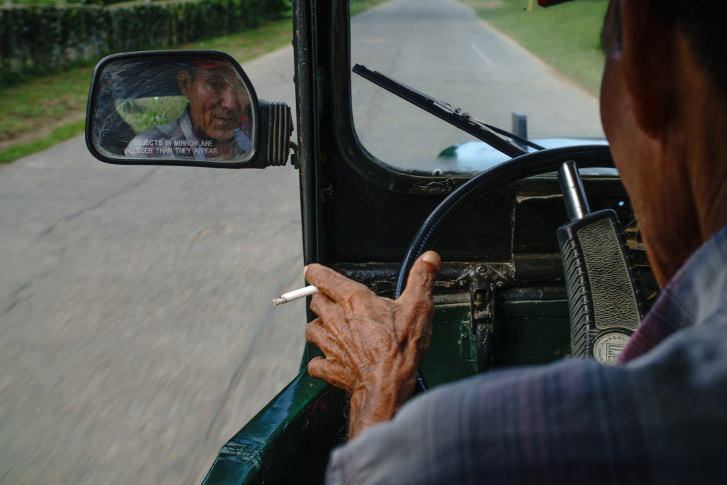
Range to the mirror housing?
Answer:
Approx. 101 cm.
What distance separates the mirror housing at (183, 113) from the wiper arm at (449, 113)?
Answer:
Approx. 30 cm.
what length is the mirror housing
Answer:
Approx. 22 cm.
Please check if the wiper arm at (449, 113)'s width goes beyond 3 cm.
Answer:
No.
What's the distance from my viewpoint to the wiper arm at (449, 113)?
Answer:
Approx. 108 cm.
